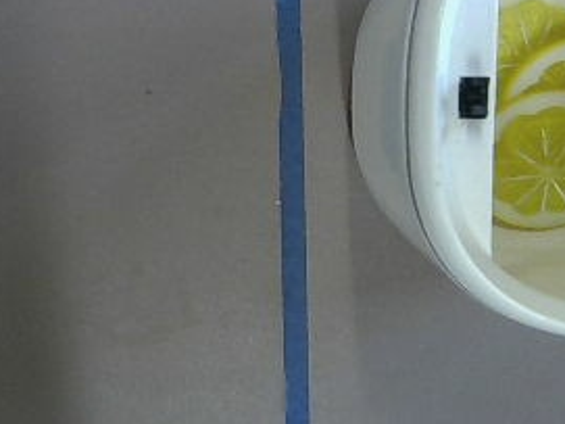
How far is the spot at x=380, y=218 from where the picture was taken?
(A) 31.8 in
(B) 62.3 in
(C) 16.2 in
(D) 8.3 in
(C)
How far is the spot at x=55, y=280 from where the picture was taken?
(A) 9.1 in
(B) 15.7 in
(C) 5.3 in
(B)
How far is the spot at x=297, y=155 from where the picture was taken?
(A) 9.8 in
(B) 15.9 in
(B)
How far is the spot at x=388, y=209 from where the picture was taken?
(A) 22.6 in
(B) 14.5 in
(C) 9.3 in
(B)
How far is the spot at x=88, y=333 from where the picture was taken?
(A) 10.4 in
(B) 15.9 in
(B)
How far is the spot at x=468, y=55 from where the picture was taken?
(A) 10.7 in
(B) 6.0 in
(A)
